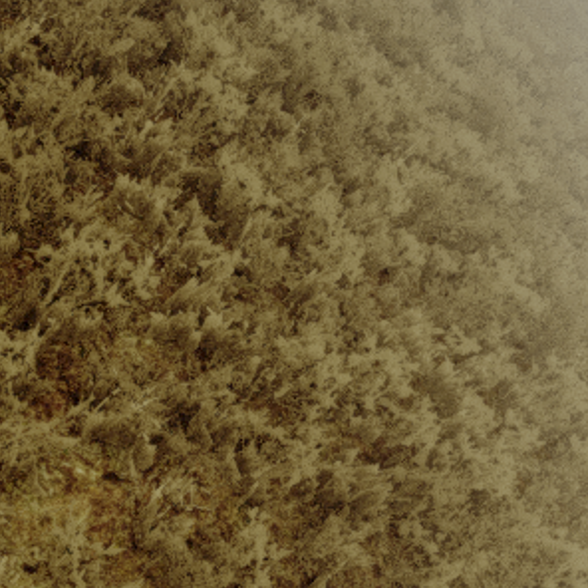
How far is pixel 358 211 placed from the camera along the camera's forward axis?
19.4 ft

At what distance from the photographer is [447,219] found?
6.56 m

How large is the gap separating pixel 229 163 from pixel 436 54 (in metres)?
4.67

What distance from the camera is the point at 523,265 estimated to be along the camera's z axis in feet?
24.9

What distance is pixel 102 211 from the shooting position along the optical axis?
4.71 m

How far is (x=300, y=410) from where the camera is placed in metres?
4.48

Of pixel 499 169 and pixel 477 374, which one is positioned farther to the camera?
pixel 499 169

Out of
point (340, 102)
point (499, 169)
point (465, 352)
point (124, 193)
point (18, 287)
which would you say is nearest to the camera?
point (18, 287)

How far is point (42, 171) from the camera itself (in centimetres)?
384

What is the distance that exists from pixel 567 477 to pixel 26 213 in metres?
5.01

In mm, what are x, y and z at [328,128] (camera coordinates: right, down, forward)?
(386, -1599, 6308)

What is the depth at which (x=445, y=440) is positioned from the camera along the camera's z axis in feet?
16.7

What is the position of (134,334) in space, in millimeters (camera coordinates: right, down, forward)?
(-992, 277, 4341)

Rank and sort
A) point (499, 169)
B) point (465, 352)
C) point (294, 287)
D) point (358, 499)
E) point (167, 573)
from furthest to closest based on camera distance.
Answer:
point (499, 169), point (465, 352), point (294, 287), point (358, 499), point (167, 573)

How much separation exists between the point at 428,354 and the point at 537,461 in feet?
5.39

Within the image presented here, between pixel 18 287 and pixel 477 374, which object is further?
pixel 477 374

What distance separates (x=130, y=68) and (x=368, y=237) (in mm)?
2394

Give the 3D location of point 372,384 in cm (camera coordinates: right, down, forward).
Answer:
(61, 69, 473)

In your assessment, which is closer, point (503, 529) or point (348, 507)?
point (348, 507)

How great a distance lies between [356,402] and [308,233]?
1.48 metres

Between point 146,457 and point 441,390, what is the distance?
2861mm

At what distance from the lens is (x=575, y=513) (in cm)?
592

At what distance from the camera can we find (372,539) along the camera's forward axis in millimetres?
4515
